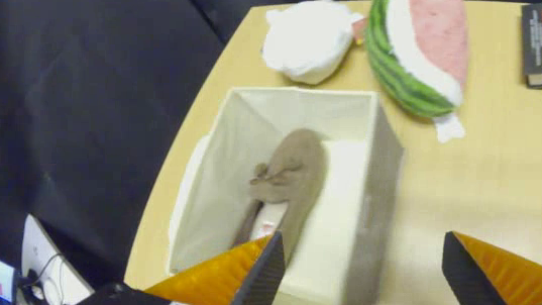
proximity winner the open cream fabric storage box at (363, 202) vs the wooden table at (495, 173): The open cream fabric storage box
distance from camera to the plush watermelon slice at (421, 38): 0.35 metres
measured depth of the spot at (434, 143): 0.40 metres
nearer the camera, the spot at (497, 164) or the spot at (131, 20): The spot at (497, 164)
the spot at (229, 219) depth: 0.42 metres
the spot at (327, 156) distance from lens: 0.47 metres
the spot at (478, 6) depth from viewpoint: 0.46 metres
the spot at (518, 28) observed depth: 0.40 metres
